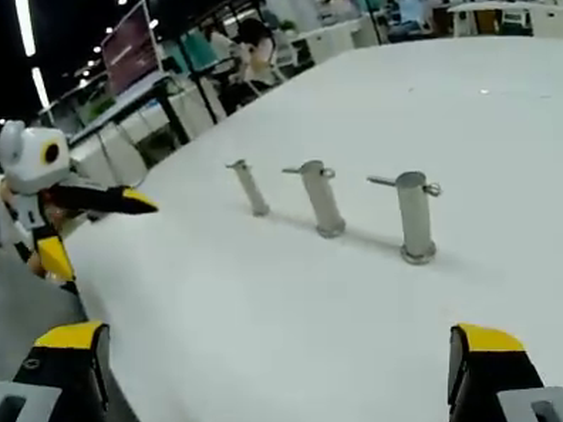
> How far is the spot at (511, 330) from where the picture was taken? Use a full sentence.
Seen from the camera, the spot at (511, 330) lies at a depth of 12.4 cm.
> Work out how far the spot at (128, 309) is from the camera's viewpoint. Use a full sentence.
Along the camera's viewing axis, the spot at (128, 309) is 26.3 cm out.
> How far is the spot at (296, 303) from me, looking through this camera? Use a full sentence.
The spot at (296, 303) is at a depth of 20.7 cm.
